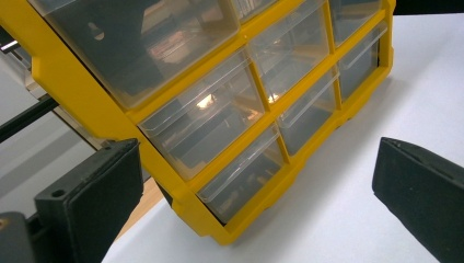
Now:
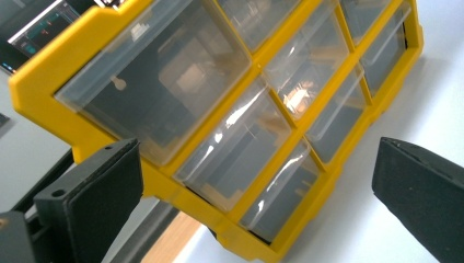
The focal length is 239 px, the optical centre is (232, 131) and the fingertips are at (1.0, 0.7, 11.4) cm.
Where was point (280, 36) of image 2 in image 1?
[271, 14]
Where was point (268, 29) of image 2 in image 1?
[260, 5]
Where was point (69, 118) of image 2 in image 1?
[34, 21]
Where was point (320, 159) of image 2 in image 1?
[286, 149]
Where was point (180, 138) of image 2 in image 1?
[150, 89]
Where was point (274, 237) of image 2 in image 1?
[229, 219]
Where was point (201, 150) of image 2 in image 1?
[170, 107]
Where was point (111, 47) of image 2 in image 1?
out of view
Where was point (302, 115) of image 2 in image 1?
[277, 101]
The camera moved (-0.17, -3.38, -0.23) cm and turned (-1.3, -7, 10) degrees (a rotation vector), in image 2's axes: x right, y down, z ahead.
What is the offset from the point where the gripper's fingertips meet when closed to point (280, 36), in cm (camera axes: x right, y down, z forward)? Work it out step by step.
Same point in image 1: (271, 14)
Lens distortion: small
Corrected for the turn = (271, 14) rotated by (1.3, 7, -10) degrees = (280, -3)
Parallax in y = -3 - 36 = -39 px
Pixels from centre = -3 - 131 = -134 px
Depth = (focal length * move down - pixels from centre * move ahead) / parallax = (239 * (-3.38) - (-134) * (-0.23)) / (-39) = (-807.82 - 30.82) / (-39) = -838.64 / (-39) = 21.5 cm
Right of the camera = (x - centre x) * depth / focal length = (280 - 232) * 21.5 / 239 = 4.3 cm
Down from the camera = (y - centre y) * depth / focal length = (36 - 131) * 21.5 / 239 = -8.5 cm
From the fingertips = (right, down, depth) - fingertips = (4.3, -8.5, 21.5) - (1.0, 0.7, 11.4) = (3.3, -9.2, 10.1) cm
Would closing now pinch that exact spot? no
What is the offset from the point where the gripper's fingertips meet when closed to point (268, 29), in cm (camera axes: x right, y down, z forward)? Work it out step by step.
Same point in image 1: (260, 5)
Lens distortion: small
Corrected for the turn = (260, 5) rotated by (1.3, 7, -10) degrees = (267, -10)
Parallax in y = -10 - 29 = -39 px
Pixels from centre = -10 - 131 = -141 px
Depth = (focal length * move down - pixels from centre * move ahead) / parallax = (239 * (-3.38) - (-141) * (-0.23)) / (-39) = (-807.82 - 32.43) / (-39) = -840.25 / (-39) = 21.5 cm
Right of the camera = (x - centre x) * depth / focal length = (268 - 232) * 21.5 / 239 = 3.2 cm
Down from the camera = (y - centre y) * depth / focal length = (29 - 131) * 21.5 / 239 = -9.2 cm
From the fingertips = (right, down, depth) - fingertips = (3.2, -9.2, 21.5) - (1.0, 0.7, 11.4) = (2.2, -9.9, 10.1) cm
Would closing now pinch that exact spot? no
